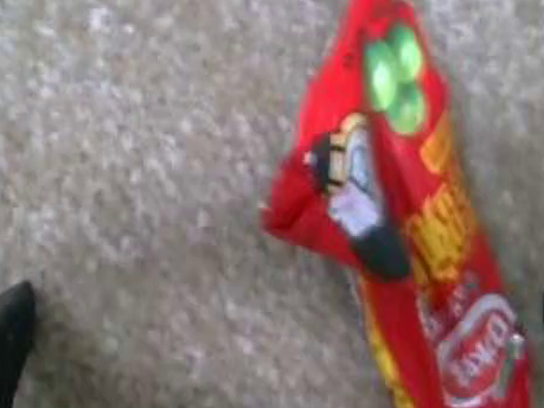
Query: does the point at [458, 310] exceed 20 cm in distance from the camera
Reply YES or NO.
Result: NO.
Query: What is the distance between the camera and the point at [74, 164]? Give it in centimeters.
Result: 11.3 cm or so.
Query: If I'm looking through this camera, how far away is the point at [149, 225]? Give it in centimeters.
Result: I'd say 11.3 cm.
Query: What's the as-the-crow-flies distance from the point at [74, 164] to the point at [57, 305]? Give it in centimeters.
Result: It comes to 2.1 cm.
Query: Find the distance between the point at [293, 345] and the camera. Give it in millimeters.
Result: I'd estimate 114 mm.
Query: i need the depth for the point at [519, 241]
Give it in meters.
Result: 0.118 m from the camera.
